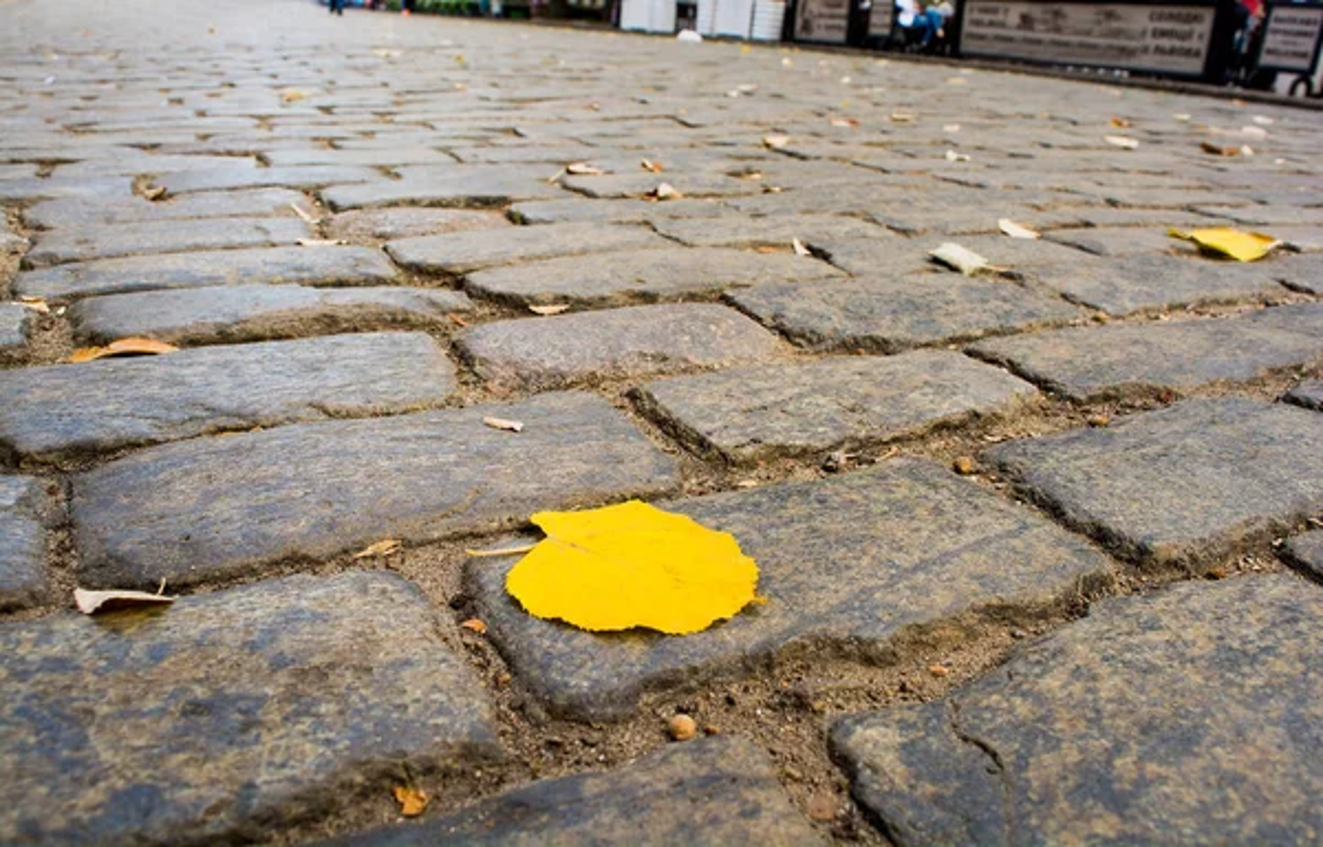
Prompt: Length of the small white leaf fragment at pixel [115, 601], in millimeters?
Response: Approximately 29 millimetres.

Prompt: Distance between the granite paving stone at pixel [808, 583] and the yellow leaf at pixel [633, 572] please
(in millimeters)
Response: Best guess: 55 millimetres.

